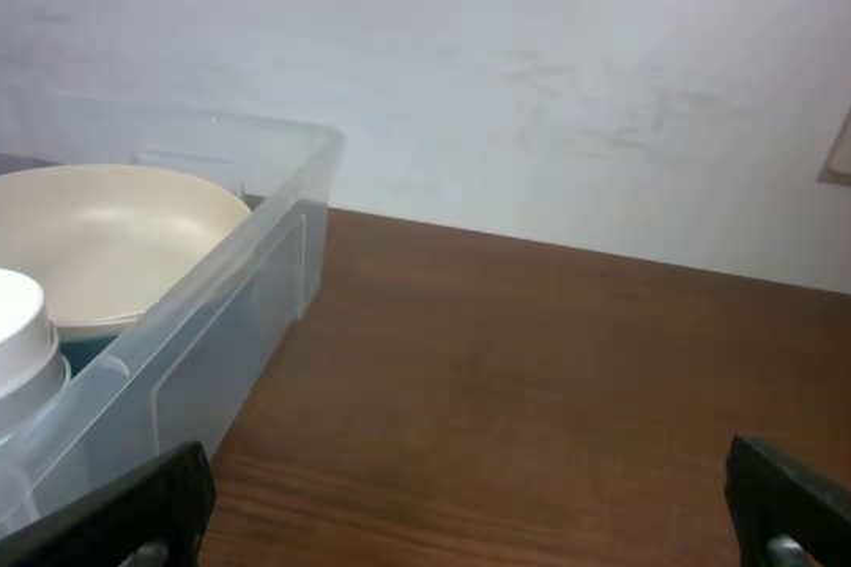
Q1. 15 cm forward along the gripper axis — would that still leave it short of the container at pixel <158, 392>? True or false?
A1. false

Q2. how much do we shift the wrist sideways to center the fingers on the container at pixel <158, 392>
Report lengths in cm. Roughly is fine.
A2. left by 11 cm

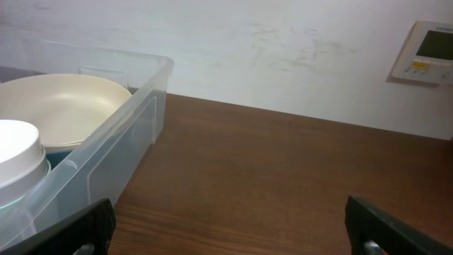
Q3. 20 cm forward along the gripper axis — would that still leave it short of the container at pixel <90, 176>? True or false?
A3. false

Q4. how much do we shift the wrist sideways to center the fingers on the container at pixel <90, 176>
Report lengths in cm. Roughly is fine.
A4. left by 12 cm

